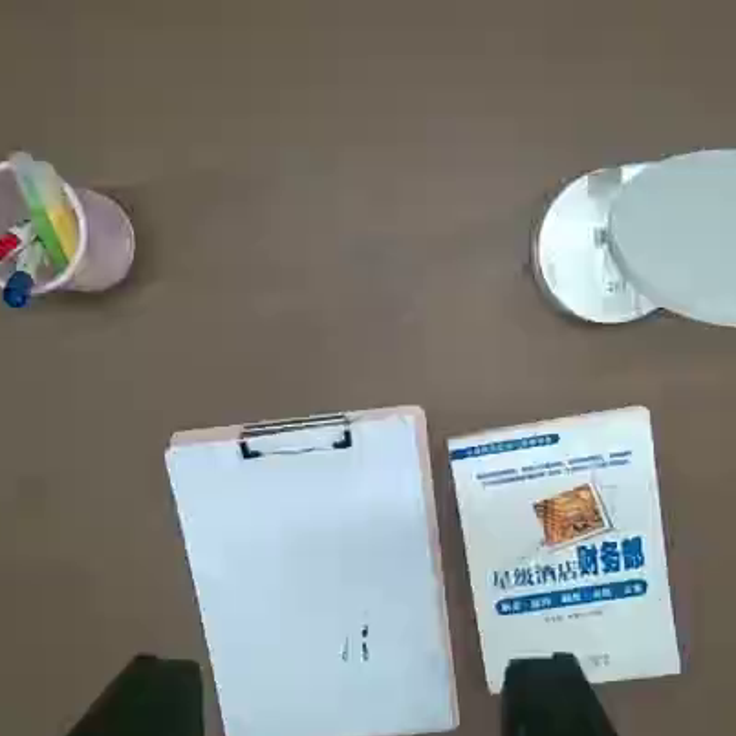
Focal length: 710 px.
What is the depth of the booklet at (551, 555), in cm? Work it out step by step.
Physical size ≈ 16.9 cm
Edges: (468, 567), (663, 539)
Size in the image = √((663 - 468)² + (567 - 539)²) = 197 px
Depth = focal length · physical size / size in the image = 710 · 16.9 / 197 = 60.9 cm
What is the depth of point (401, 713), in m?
0.659
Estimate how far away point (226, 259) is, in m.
0.586
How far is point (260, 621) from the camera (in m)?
0.643
